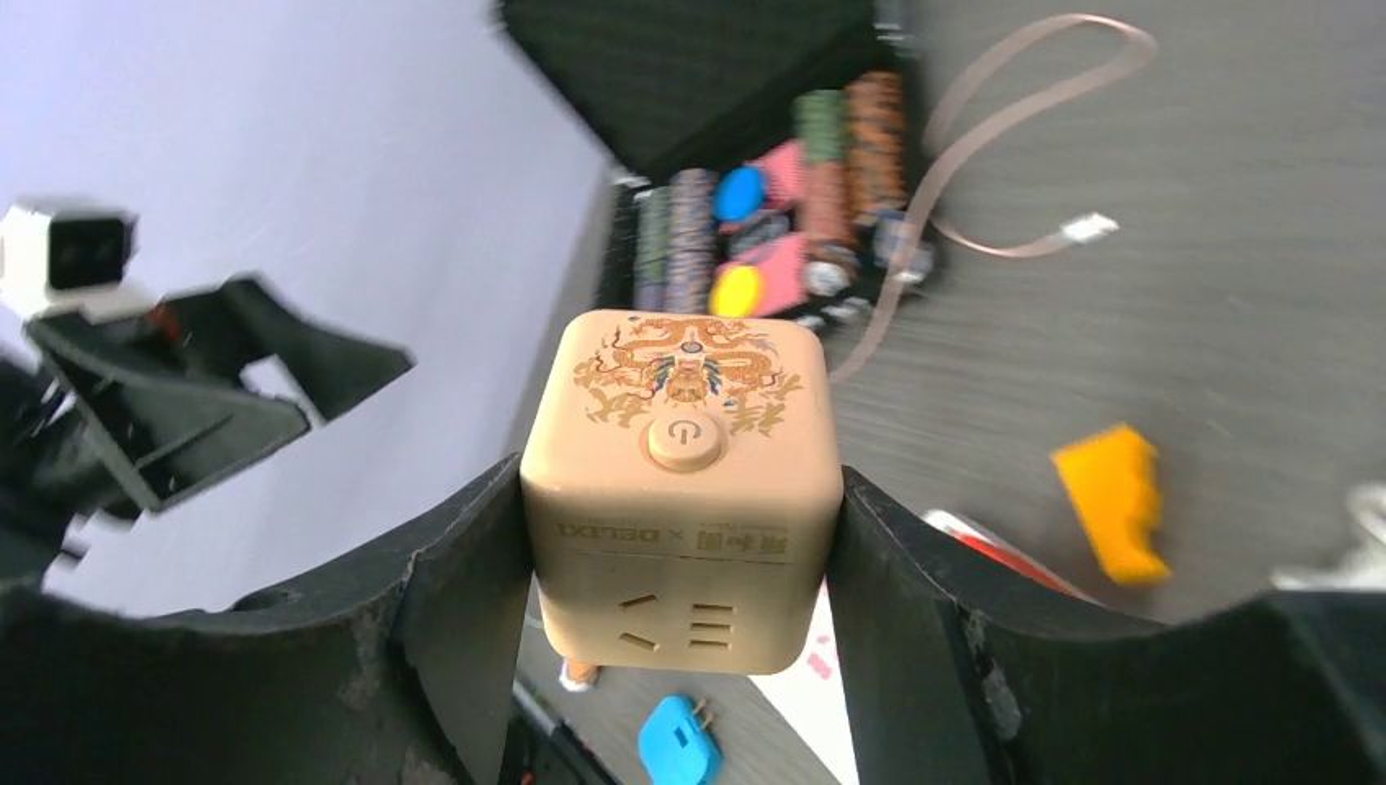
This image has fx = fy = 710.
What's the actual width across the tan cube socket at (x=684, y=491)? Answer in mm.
Probably around 54mm.
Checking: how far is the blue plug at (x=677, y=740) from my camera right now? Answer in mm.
That's 509mm.
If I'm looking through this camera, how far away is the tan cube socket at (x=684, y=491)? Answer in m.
0.118m, roughly.
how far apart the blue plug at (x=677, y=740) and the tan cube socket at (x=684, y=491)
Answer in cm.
Roughly 45.6cm in a straight line.
